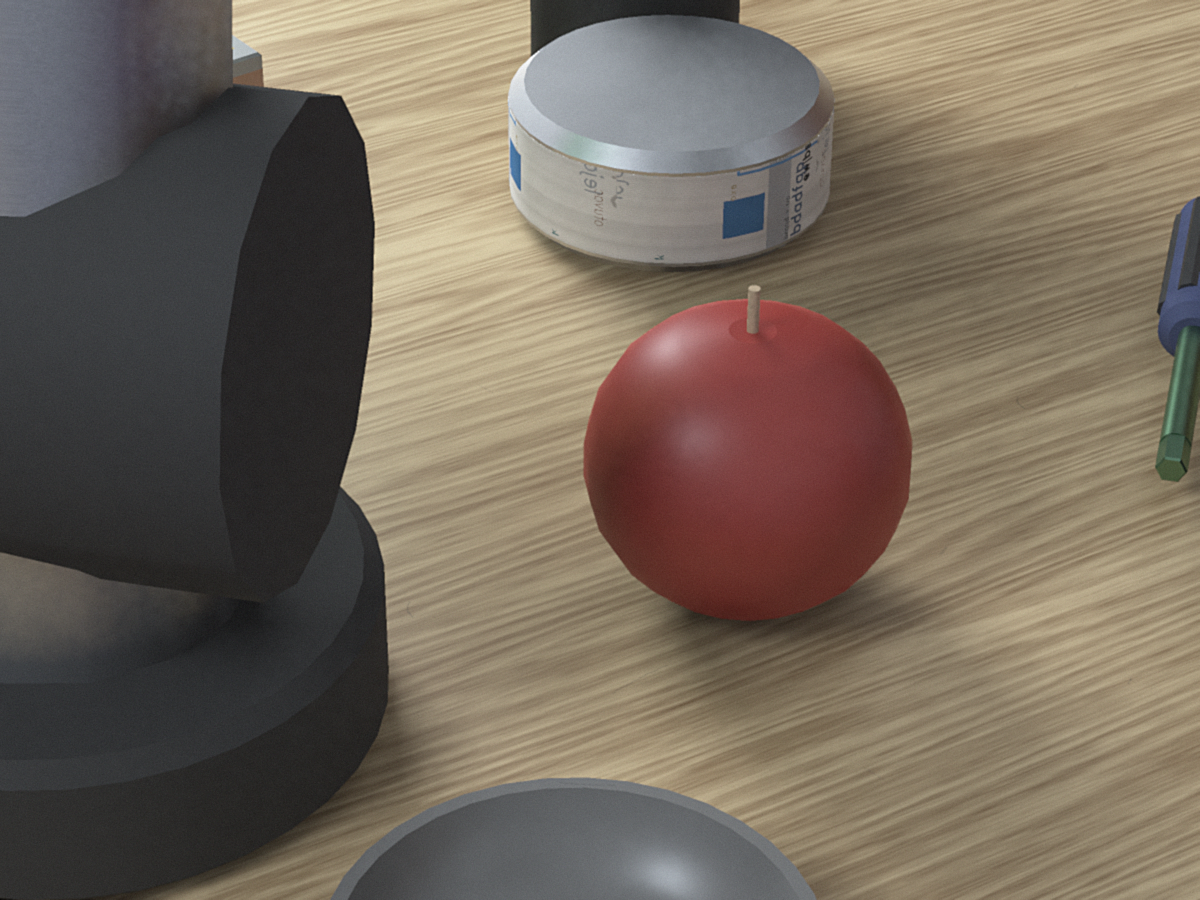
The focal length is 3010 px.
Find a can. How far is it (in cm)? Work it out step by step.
Pixel: (670, 142)
Edge pixels: (509, 143), (831, 143)
Size in pixels = 831 - 509 = 322 px
Real size: about 8.3 cm
Distance from the camera = focal length * real size / size in pixels = 3010 * 8.3 / 322 = 77.6 cm
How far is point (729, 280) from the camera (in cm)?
76.8
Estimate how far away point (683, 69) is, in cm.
78.8
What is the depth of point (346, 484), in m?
0.69
